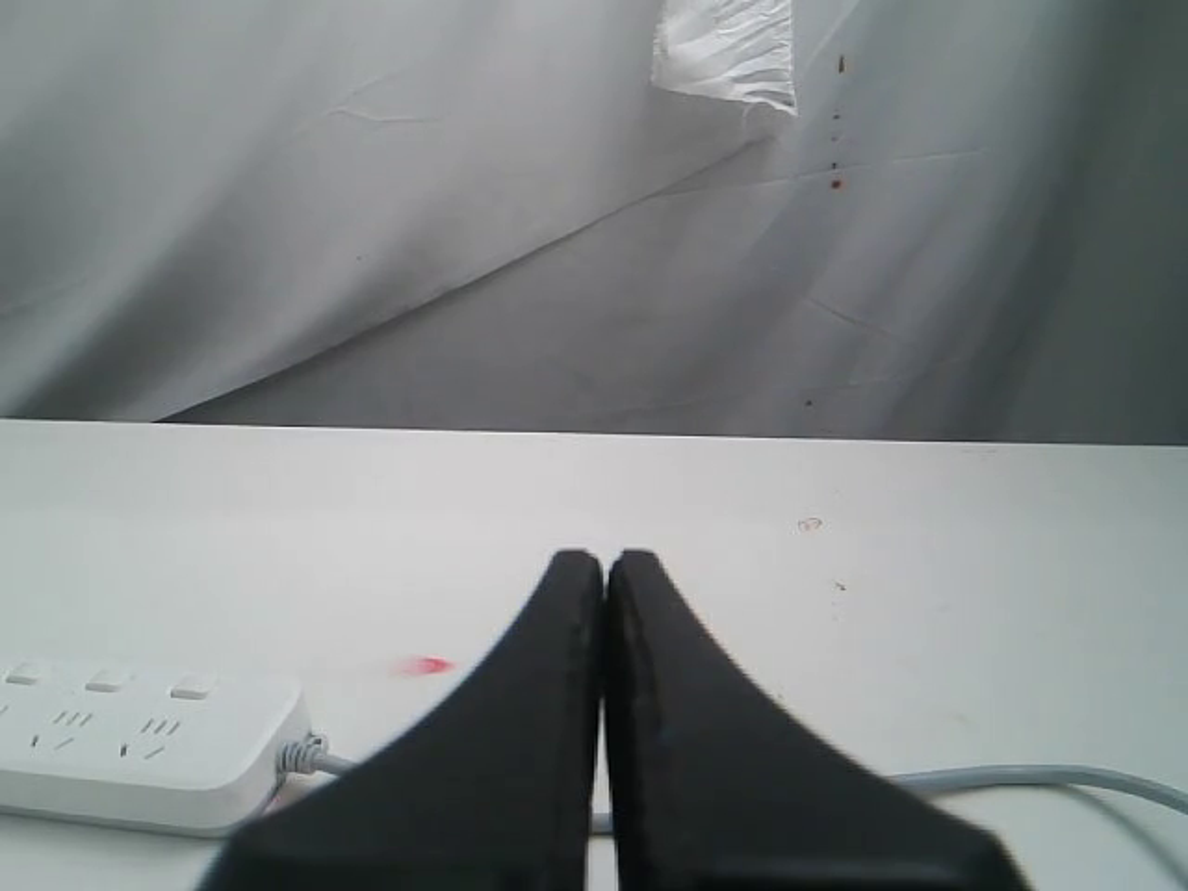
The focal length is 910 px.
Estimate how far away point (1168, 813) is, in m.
0.372
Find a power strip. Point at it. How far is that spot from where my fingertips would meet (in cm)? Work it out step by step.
Where the fingertips would meet: pixel (603, 661), depth ~ 12.0 cm
Power strip: pixel (162, 750), depth ~ 38.2 cm
Ahead = object depth - fingertip depth = 38.2 - 12.0 = 26.2 cm
Right of the fingertips ~ -17.9 cm
Down from the fingertips ~ 10.9 cm
Straight-line distance = sqrt(ahead**2 + right**2 + down**2) = sqrt(26.2**2 + (-17.9)**2 + 10.9**2) = 33.6 cm
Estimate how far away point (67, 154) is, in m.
1.034
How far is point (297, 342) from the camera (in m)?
1.110
